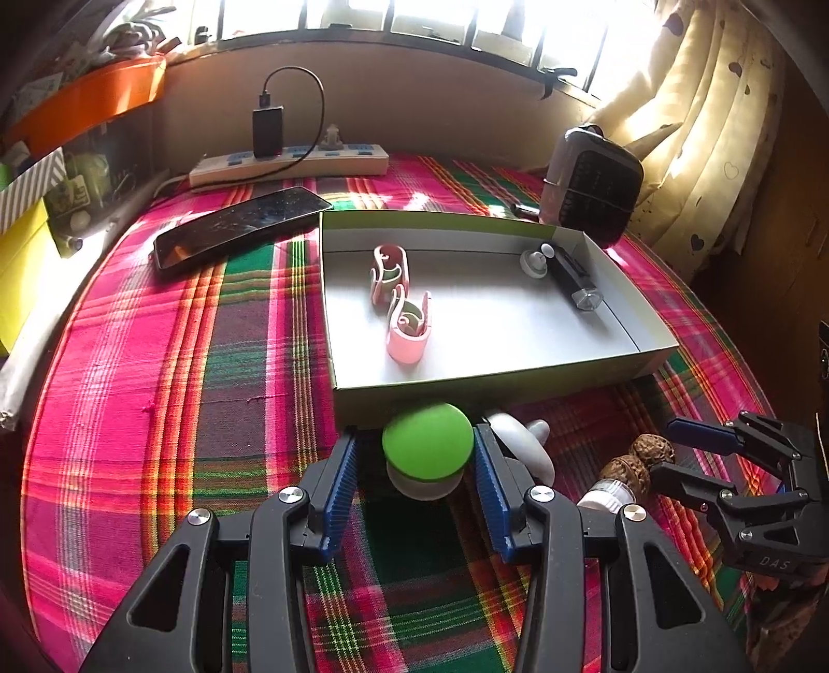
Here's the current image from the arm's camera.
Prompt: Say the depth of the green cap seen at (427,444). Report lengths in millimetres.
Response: ~111 mm

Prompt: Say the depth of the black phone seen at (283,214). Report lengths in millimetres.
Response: ~240 mm

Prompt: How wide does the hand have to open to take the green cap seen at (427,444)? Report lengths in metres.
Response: ~0.033 m

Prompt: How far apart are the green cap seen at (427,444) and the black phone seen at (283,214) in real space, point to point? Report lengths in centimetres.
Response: ~23.1 cm

